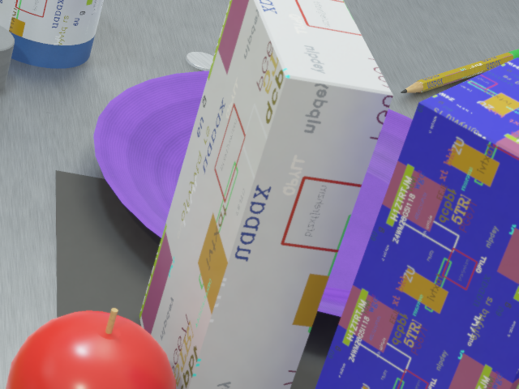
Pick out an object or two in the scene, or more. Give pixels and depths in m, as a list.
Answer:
- pencil [461,73]: 1.048 m

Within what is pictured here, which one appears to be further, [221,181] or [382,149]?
[382,149]

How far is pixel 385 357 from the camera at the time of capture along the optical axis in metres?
0.58

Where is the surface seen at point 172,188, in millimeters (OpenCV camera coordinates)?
(-44, -3, 814)

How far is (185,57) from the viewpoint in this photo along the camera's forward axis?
96.9cm

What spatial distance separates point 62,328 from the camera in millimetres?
599

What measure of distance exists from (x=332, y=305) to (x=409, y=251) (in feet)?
0.60

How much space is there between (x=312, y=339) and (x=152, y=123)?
0.563 feet

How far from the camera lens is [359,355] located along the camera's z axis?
23.06 inches

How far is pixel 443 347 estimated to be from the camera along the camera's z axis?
0.56 m

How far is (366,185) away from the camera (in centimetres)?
87.9

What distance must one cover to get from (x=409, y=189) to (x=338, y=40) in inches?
2.89

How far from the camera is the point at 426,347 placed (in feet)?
1.86

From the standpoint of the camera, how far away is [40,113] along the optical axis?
0.86 metres

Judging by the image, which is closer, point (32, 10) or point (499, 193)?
point (499, 193)

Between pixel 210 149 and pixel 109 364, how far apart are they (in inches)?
4.06

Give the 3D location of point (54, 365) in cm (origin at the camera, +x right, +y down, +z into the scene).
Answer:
(-7.5, 6.3, 58.6)
